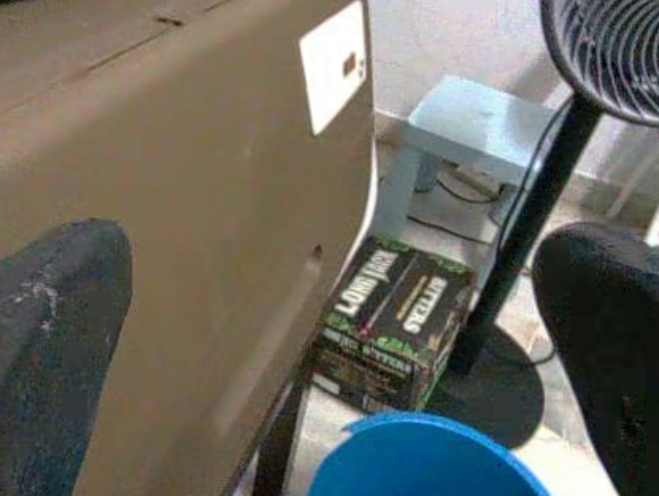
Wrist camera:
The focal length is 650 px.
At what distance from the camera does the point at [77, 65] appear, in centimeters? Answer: That's 20.1 cm.
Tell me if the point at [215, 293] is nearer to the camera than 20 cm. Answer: no
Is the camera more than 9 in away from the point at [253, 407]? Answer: yes
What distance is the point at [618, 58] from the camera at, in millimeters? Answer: About 629 mm from the camera.
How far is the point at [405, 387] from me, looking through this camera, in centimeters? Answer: It's about 92.2 cm away.
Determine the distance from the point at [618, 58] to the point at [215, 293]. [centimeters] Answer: Roughly 52.9 cm in a straight line.
